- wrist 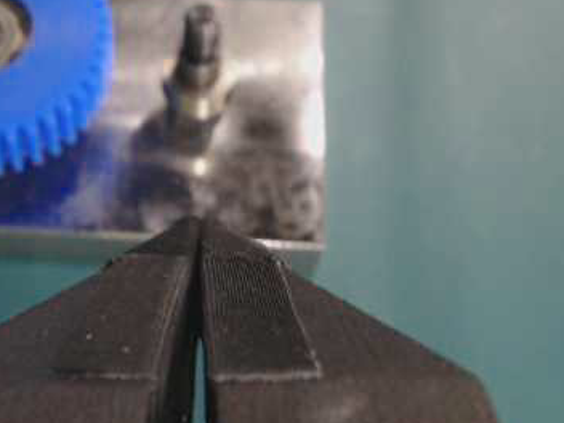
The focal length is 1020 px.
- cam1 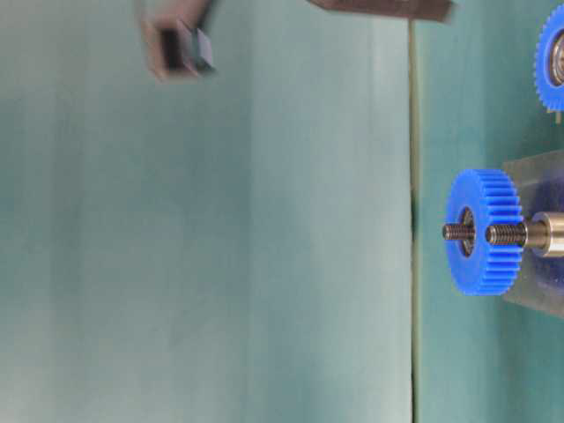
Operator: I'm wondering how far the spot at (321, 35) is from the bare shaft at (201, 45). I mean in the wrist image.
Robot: About 8.3 cm.
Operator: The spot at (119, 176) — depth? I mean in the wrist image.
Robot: The depth is 34.0 cm.
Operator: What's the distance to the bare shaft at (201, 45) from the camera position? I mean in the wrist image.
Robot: Roughly 30.5 cm.
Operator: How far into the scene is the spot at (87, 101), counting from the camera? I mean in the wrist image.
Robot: Somewhere near 30.8 cm.
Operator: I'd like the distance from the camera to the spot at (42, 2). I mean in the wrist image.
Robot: About 31.8 cm from the camera.
